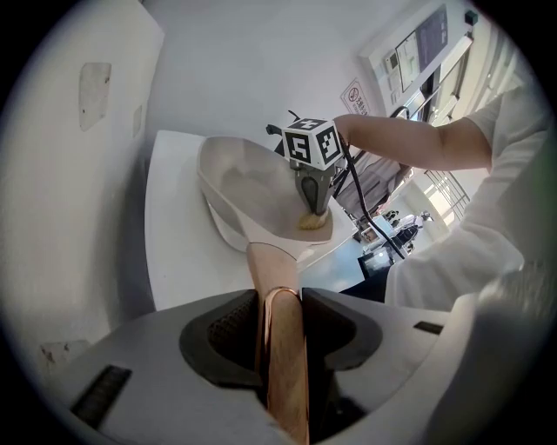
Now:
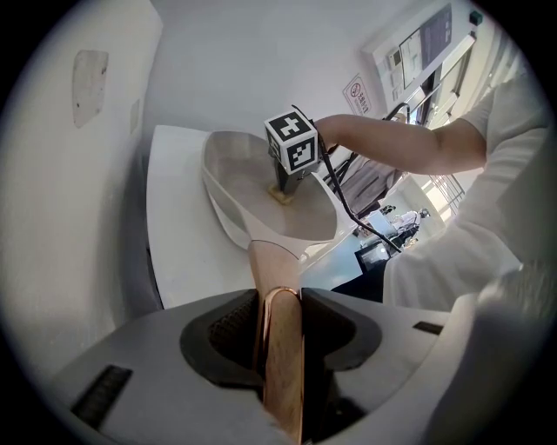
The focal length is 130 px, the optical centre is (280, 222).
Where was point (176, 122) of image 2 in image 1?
[177, 127]
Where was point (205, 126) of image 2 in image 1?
[203, 131]
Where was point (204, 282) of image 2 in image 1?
[196, 283]
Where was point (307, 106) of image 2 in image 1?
[303, 111]
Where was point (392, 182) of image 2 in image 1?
[393, 186]
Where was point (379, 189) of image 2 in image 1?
[380, 194]
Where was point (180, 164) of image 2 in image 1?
[179, 168]
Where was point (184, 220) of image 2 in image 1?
[179, 221]
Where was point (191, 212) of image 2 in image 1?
[187, 214]
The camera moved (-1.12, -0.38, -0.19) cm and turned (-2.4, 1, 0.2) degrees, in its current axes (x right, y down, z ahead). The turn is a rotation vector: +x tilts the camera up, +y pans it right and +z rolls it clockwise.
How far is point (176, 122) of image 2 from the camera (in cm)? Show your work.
In image 1: (177, 127)
Lens distortion: too large to triangulate
Depth by eye ≈ 23.9 cm
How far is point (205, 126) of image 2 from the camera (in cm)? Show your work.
In image 1: (203, 131)
Lens distortion: too large to triangulate
Depth by eye ≈ 29.8 cm
